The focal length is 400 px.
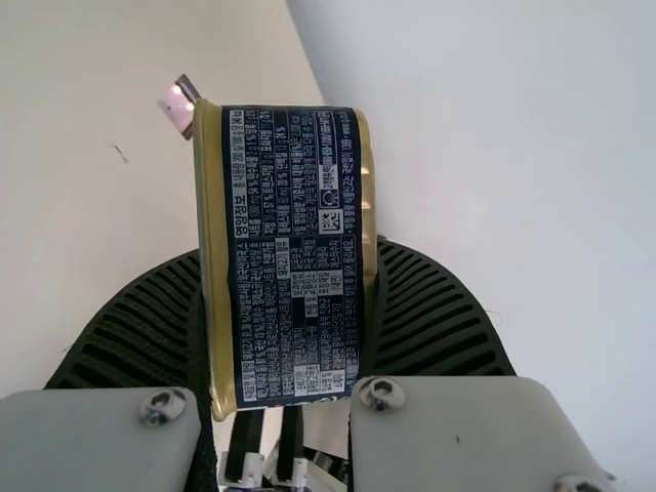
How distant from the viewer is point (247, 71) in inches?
21.95

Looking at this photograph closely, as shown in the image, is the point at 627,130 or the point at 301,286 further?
the point at 627,130

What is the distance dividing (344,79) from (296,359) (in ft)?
2.254

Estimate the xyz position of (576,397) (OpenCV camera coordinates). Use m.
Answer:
(0.654, 0.415, 1.042)

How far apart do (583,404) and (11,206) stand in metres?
1.265

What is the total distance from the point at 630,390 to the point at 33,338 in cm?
128.1

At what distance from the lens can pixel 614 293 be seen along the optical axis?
77.9 cm

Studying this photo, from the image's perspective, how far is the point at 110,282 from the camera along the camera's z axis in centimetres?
48.4

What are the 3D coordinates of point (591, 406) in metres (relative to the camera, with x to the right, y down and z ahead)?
(0.680, 0.431, 1.021)

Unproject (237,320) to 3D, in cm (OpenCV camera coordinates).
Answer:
(-2.3, 2.1, 10.3)

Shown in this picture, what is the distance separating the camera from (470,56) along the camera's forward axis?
0.560 metres

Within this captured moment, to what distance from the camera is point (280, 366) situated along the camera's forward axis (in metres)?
0.107

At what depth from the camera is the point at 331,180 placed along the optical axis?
4.14 inches

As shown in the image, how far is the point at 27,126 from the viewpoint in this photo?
14.38 inches

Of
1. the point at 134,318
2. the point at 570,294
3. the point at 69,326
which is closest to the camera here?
the point at 134,318

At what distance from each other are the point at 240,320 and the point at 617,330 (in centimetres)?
101.3

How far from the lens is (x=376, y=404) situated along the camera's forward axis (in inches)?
2.52

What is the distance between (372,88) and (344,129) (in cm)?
64.6

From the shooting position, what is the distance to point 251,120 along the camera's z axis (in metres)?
0.101

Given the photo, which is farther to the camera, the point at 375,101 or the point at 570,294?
the point at 570,294

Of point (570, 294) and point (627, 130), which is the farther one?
point (570, 294)

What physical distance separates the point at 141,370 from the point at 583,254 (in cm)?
83.7

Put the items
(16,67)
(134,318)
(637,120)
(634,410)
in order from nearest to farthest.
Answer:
(134,318) → (16,67) → (637,120) → (634,410)
